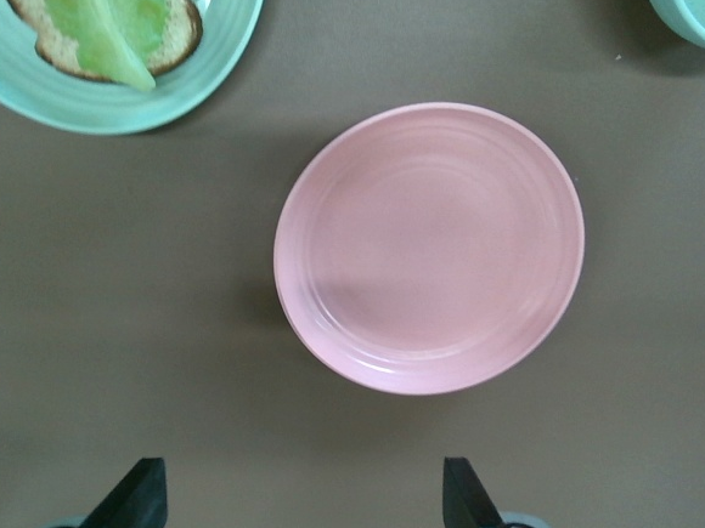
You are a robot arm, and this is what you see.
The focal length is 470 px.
I'm about to grab the pink plate. How wide is it in m? Number only.
0.197

i need the depth for the pink plate
Report lengths in m. Number only.
0.317

